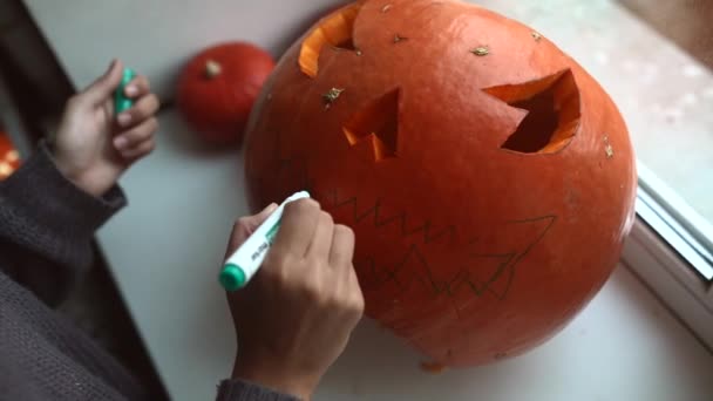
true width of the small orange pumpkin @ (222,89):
11.0 centimetres.
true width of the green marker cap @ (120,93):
2.1 centimetres.
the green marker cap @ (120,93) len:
4.8 centimetres.
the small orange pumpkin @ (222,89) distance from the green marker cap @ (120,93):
10.6 centimetres.
